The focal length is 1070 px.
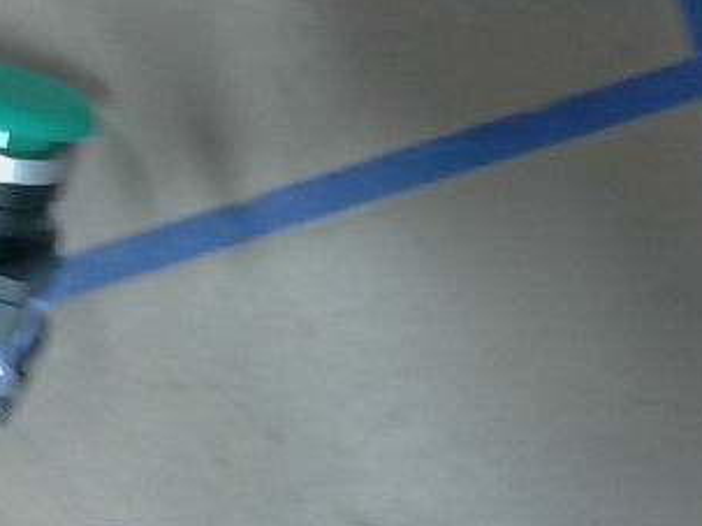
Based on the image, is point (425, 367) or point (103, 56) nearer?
point (103, 56)

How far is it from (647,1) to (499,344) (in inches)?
3.59

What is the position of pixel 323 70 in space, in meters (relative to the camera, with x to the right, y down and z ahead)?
(-0.007, -0.046, 0.253)

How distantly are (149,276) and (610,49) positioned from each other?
0.408ft

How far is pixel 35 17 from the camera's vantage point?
249 mm

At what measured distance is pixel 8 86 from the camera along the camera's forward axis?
0.752ft

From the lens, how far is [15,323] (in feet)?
0.770

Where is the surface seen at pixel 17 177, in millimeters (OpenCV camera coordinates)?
(-70, -18, 226)

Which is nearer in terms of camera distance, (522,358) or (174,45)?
(174,45)

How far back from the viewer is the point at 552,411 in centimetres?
27.6

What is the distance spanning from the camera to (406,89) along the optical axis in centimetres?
25.4

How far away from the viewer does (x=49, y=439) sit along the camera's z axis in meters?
0.276

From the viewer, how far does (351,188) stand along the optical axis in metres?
0.260

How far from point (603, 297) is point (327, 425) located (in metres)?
0.076

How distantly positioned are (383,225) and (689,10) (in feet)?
0.293

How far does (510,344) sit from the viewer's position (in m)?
0.271

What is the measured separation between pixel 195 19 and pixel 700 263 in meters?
0.137

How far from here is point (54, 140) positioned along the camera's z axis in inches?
9.02

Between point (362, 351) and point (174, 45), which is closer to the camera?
point (174, 45)

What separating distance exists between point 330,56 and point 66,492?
129 mm

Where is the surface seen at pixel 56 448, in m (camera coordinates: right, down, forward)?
(-0.074, 0.046, 0.277)
